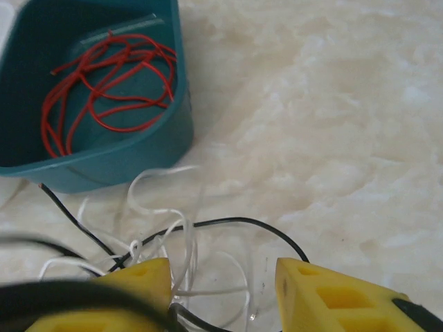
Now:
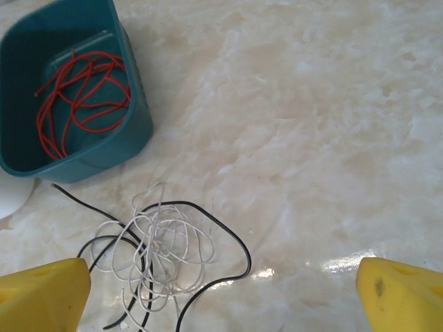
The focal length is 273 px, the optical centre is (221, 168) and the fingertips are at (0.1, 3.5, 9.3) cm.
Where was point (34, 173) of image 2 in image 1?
[18, 170]
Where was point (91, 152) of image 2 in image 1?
[104, 155]
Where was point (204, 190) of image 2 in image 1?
[255, 243]
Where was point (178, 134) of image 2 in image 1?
[226, 153]
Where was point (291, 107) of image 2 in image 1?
[397, 145]
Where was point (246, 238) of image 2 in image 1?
out of view
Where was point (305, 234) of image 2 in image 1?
out of view
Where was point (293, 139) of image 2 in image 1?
[399, 192]
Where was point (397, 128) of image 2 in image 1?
out of view
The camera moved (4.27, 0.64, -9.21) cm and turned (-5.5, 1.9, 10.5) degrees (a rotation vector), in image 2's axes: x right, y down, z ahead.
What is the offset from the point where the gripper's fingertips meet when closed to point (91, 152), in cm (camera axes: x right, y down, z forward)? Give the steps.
Same point in image 1: (104, 155)
Lens distortion: small
With the camera's turn undone = (104, 155) rotated by (5.5, -1.9, -10.5) degrees = (90, 151)
Disparity in x = 90 - 91 = -1 px, too small to triangulate
Depth: about 25.9 cm
Right of the camera: about -12.5 cm
Down from the camera: about -1.6 cm
From the fingertips = (right, down, depth) - fingertips = (-12.5, -1.6, 25.9) - (0.1, 3.5, 9.3) = (-12.6, -5.1, 16.6) cm
Is that point where the fingertips would close? no
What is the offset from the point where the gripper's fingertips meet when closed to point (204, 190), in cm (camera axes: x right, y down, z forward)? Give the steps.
Same point in image 1: (255, 243)
Lens distortion: small
With the camera's turn undone = (255, 243) rotated by (5.5, -1.9, -10.5) degrees = (256, 209)
Disparity in x = 256 - 204 = 52 px
Pixels from centre = 256 - 221 = 35 px
Depth = (focal length * move right - pixels from centre * move ahead) / disparity = (273 * 4.27 - 35 * (-9.21)) / 52 = (1165.71 - (-322.35)) / 52 = 1488.06 / 52 = 28.6 cm
Right of the camera = (x - centre x) * depth / focal length = (204 - 221) * 28.6 / 273 = -1.8 cm
Down from the camera = (y - centre y) * depth / focal length = (190 - 168) * 28.6 / 273 = 2.3 cm
From the fingertips = (right, down, depth) - fingertips = (-1.8, 2.3, 28.6) - (0.1, 3.5, 9.3) = (-1.9, -1.2, 19.3) cm
Is that point where the fingertips would close? no
